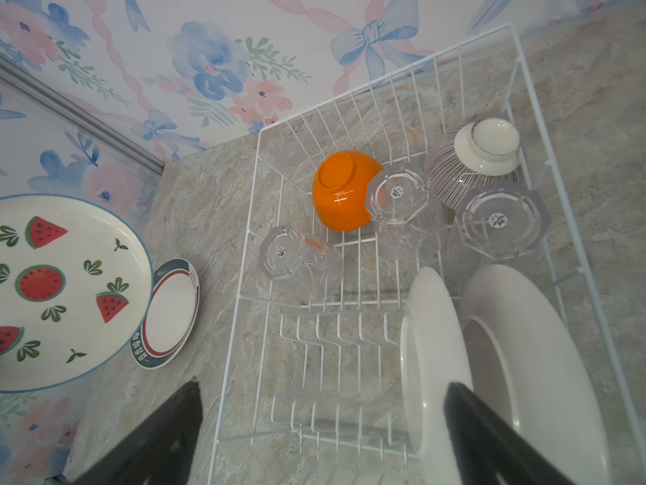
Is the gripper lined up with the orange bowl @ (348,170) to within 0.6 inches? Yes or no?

no

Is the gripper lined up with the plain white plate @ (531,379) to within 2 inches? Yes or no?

no

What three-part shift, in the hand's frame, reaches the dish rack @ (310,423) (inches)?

0.5 inches to the left, 10.5 inches down, 6.1 inches forward

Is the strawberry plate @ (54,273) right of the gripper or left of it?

left

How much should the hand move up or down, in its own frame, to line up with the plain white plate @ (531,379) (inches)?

1.8 inches down

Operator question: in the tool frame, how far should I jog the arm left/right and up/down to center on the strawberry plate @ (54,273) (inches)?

12.8 inches to the left, 3.7 inches down

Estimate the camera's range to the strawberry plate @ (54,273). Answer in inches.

13.1 inches

